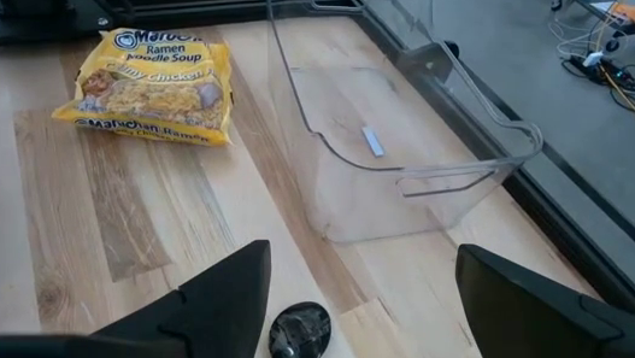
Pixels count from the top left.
The black spoon at (290, 336) lies at roughly 256 millimeters from the camera.
Of point (89, 222) and point (604, 221), the shallower in depth is point (89, 222).
The range from the camera to point (76, 194) is 308 millimeters.
